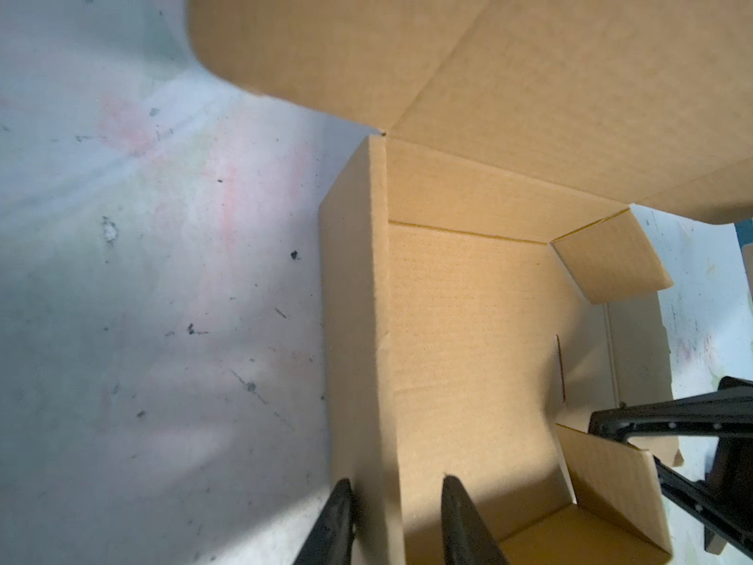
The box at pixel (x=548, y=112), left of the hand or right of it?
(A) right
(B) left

A

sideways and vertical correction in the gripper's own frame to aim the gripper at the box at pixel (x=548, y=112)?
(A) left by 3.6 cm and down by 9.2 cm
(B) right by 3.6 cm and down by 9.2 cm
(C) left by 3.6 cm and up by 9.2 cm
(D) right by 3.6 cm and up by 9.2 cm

D

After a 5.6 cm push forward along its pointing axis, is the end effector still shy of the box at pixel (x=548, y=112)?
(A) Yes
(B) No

B

